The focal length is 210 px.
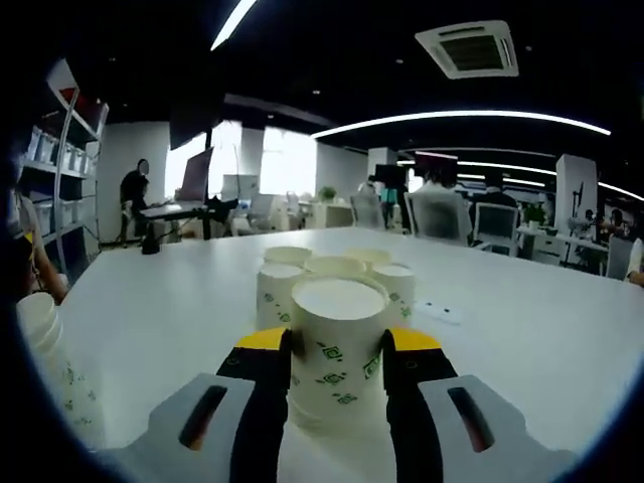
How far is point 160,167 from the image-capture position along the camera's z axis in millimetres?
3259

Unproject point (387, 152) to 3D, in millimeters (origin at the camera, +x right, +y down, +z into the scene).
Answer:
(1539, -2358, 5667)

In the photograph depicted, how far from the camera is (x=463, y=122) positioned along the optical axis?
10.968 ft

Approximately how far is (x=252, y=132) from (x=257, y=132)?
0.132 m

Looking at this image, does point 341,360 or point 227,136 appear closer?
point 341,360

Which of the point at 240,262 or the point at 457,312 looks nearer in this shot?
the point at 457,312

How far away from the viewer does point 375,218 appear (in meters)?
2.047

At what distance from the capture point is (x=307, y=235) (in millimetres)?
873

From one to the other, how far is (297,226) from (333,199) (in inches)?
39.31

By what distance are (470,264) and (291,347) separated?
61.4cm

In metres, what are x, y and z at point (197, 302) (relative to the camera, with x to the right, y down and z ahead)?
(-0.215, 0.107, 0.274)

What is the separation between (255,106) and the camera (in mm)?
3405

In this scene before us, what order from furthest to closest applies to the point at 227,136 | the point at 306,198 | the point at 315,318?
1. the point at 306,198
2. the point at 227,136
3. the point at 315,318

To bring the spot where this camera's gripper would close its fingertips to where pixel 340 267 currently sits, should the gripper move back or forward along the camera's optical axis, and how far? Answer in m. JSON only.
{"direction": "forward", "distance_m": 0.118}

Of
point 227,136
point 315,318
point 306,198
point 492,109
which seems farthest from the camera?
point 306,198

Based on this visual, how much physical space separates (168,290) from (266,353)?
34.4 centimetres

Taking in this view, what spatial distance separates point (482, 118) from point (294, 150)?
14.823 ft

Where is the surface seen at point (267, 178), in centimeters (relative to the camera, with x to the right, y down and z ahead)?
(-164.3, -137.4, 492.4)

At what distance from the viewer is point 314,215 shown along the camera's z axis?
4523 mm

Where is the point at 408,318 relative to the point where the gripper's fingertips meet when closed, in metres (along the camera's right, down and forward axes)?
(0.077, 0.045, 0.102)

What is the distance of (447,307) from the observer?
304mm

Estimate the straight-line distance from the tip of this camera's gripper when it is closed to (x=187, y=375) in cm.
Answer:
17.1

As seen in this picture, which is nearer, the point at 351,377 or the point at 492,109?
the point at 351,377

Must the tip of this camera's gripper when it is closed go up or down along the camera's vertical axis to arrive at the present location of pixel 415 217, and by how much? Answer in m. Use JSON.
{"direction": "up", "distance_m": 0.171}

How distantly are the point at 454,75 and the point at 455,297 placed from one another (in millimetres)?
2676

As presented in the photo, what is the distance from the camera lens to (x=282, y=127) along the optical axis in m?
4.841

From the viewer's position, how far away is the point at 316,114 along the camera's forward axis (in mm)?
4188
